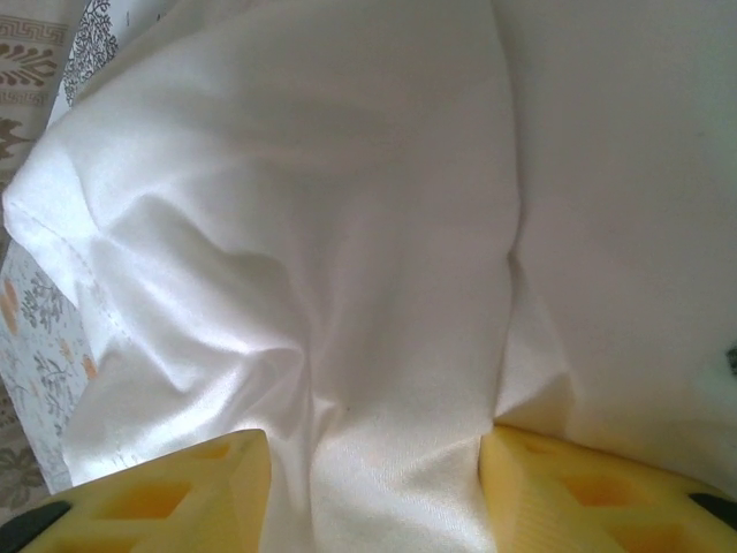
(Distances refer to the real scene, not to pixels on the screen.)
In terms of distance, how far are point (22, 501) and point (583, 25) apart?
67.4 cm

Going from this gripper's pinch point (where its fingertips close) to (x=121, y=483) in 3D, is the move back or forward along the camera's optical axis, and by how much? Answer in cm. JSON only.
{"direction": "back", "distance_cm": 2.4}

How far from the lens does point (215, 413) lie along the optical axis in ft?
0.399

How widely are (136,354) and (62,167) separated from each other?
6.3cm

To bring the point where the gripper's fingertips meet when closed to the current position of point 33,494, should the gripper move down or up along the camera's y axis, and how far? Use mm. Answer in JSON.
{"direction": "down", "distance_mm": 214}

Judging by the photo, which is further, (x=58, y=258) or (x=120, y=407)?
(x=58, y=258)

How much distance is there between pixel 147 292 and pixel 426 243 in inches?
3.48

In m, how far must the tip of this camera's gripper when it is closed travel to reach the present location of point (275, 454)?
0.031

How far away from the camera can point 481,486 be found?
94 millimetres

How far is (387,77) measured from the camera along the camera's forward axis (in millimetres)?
84

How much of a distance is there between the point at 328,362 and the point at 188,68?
7.6cm

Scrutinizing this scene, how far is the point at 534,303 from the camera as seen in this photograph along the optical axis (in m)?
0.080

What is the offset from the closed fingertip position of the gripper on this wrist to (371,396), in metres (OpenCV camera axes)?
(-0.001, -0.010, 0.001)

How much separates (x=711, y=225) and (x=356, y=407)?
2.76 inches

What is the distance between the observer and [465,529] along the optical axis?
90 millimetres

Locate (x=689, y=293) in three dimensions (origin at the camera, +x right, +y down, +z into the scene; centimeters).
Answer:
(4.6, 0.2, 6.5)

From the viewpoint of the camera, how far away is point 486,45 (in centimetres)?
7.4

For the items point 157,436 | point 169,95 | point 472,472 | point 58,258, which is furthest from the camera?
point 58,258

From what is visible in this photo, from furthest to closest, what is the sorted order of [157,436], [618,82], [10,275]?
[10,275] → [157,436] → [618,82]

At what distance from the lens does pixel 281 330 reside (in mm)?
106

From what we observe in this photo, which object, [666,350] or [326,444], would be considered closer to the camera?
[666,350]

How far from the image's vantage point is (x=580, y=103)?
0.067 m

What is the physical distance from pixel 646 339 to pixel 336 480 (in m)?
0.069

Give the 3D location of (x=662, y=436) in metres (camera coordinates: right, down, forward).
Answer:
(0.047, 0.026, 0.072)

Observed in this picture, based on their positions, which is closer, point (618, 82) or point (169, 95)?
point (618, 82)

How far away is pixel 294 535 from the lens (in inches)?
4.44

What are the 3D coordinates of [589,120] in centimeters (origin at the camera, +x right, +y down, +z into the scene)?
(3.3, -2.4, 6.7)
